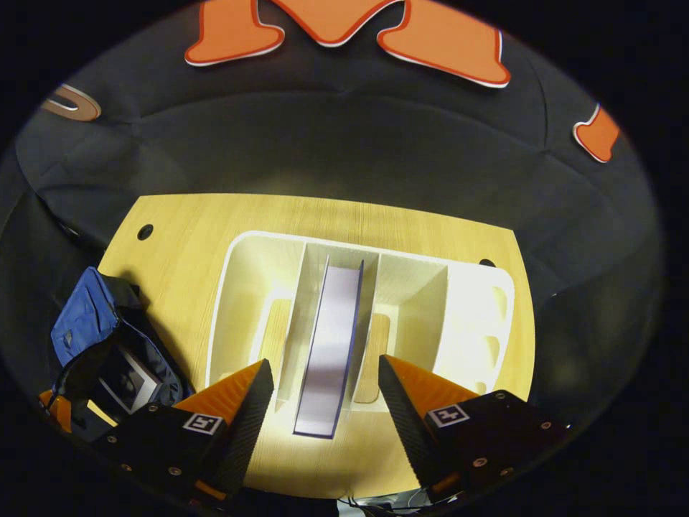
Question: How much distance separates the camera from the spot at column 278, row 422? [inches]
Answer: ~10.8 inches.

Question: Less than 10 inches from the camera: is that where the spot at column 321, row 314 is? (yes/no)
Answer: Yes.

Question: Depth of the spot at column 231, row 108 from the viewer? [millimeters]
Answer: ~226 millimeters.

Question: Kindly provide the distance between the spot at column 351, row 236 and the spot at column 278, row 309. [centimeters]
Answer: ~21.8 centimeters.

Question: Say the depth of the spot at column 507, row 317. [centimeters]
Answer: ~22.3 centimeters.

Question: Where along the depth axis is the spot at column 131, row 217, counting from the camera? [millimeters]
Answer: ~449 millimeters.

